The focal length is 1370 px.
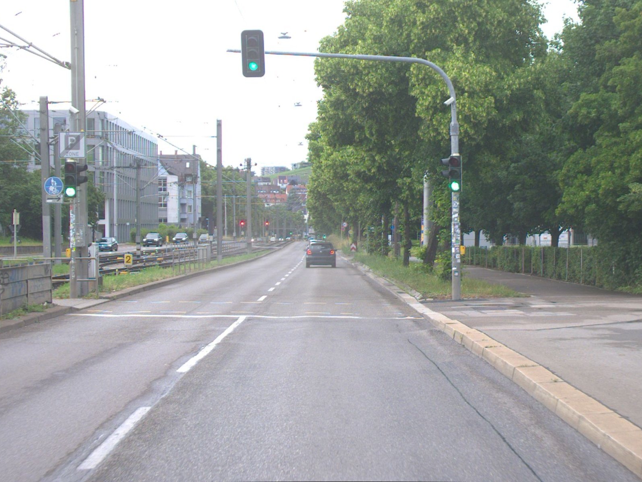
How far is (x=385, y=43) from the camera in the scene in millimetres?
37769

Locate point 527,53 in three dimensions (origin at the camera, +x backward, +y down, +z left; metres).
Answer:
(-39.41, -5.36, -5.93)

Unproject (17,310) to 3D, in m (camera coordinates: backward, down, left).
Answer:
(-22.80, 1.14, 5.02)

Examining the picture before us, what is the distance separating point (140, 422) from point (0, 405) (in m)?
1.76

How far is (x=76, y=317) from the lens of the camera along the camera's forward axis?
24.4m

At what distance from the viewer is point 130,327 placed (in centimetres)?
2220

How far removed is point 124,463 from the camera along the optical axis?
8.72 meters

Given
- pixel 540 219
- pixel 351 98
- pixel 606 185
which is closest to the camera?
pixel 606 185

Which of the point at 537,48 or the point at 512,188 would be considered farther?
the point at 512,188

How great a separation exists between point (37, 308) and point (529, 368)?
1240 cm

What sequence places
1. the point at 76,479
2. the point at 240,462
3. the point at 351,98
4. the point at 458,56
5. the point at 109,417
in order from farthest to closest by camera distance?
1. the point at 351,98
2. the point at 458,56
3. the point at 109,417
4. the point at 240,462
5. the point at 76,479

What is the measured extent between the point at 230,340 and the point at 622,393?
893 cm

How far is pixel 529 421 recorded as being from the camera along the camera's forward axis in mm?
10826

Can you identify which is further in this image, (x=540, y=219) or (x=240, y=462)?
(x=540, y=219)

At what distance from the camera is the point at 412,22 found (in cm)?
3805

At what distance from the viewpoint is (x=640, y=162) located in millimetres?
32074

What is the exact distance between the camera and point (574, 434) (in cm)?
1011

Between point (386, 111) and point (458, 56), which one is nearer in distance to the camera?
point (458, 56)

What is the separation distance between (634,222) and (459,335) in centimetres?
1771

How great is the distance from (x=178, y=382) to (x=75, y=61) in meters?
19.2

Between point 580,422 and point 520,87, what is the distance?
26.3 m

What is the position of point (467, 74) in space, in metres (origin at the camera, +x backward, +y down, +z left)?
(-34.30, -4.13, -3.67)

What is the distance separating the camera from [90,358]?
1669 cm
